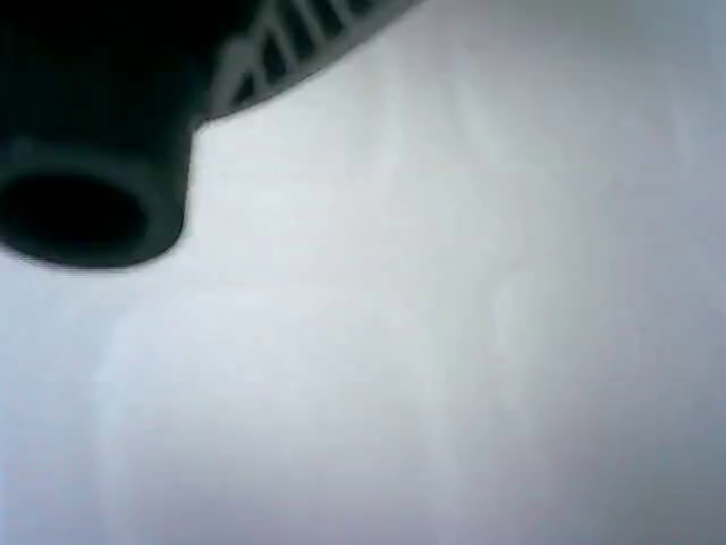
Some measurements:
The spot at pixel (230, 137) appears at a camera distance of nineteen centimetres.
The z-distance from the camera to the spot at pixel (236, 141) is nineteen centimetres.
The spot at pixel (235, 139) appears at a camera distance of nineteen centimetres.
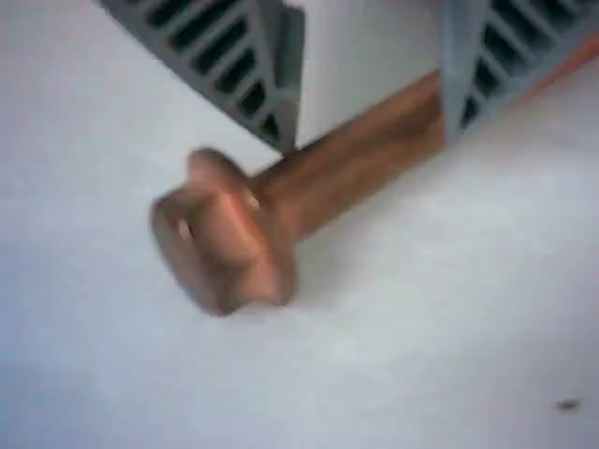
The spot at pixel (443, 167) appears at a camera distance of thirteen centimetres.
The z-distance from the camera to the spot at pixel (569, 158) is thirteen centimetres.
